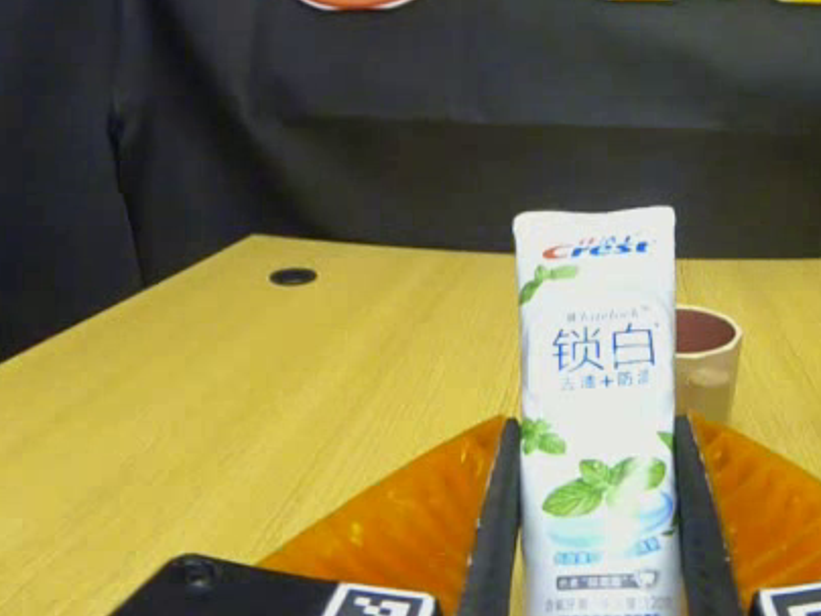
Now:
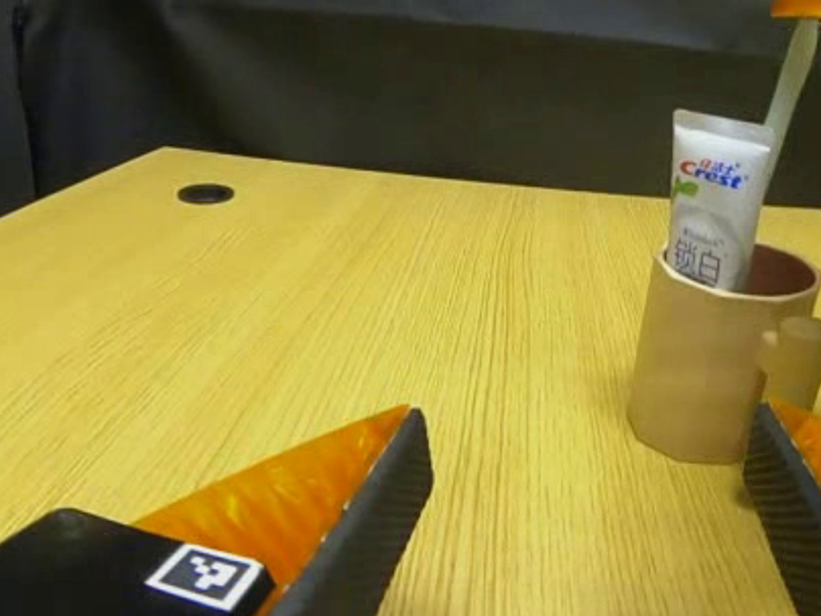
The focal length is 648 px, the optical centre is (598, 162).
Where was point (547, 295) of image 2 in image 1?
hidden
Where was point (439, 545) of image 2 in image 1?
hidden
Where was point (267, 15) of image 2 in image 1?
[331, 118]
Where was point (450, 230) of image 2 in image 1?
[497, 299]
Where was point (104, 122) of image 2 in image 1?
[198, 216]
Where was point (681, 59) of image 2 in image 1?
[690, 140]
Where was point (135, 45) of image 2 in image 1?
[217, 146]
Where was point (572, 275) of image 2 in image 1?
hidden
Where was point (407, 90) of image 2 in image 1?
[458, 178]
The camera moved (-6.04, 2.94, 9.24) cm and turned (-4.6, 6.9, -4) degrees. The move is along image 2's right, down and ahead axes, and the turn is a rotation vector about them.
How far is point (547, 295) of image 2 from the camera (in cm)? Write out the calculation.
In image 1: hidden, so can't triangulate
Depth by eye: about 41.6 cm
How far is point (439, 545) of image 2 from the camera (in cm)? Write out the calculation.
In image 1: hidden, so can't triangulate
Depth by eye: about 19.2 cm
